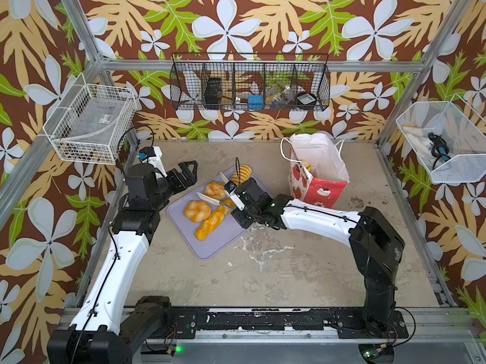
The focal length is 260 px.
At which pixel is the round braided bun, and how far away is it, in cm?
(196, 211), 96.0 cm
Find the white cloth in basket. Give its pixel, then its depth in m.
(418, 136), 0.881 m
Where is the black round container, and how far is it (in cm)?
(307, 99), 97.4 cm
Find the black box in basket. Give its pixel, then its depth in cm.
(212, 90), 102.8 cm
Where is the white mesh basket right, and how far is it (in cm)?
(453, 144), 83.4 cm
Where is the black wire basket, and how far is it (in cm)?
(203, 82), 99.4 cm
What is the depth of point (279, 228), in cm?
65.1
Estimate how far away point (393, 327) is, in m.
0.741
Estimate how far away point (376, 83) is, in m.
1.041
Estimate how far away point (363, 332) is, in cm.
73.4
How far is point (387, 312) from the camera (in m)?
0.616
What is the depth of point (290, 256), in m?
0.887
